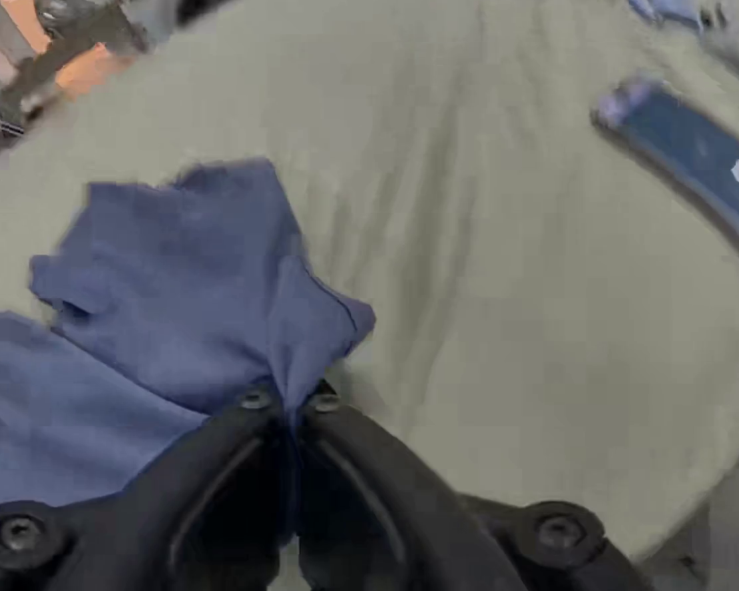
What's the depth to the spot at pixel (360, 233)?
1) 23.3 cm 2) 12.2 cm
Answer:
1
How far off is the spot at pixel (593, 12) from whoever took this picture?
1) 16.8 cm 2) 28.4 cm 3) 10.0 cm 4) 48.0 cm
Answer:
2
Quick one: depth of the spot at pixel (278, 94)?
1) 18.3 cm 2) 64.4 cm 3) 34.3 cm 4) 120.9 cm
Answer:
3
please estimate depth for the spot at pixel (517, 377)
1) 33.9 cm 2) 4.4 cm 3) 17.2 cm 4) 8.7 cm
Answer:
3
